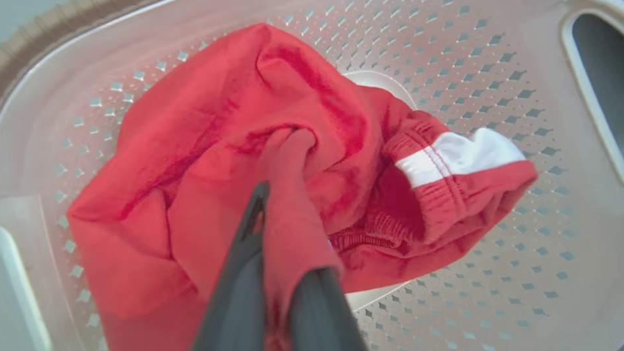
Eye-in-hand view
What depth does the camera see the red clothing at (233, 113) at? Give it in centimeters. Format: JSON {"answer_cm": 16.7}
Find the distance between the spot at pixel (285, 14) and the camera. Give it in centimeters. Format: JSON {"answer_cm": 17.1}
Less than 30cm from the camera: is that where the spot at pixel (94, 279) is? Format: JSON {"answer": true}
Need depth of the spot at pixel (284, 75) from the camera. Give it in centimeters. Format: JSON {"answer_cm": 16.8}
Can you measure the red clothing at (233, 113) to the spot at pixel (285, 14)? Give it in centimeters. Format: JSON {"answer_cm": 6.1}
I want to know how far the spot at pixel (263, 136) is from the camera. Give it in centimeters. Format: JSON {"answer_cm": 14.8}
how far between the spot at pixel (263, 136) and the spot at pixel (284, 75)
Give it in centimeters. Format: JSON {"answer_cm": 4.1}
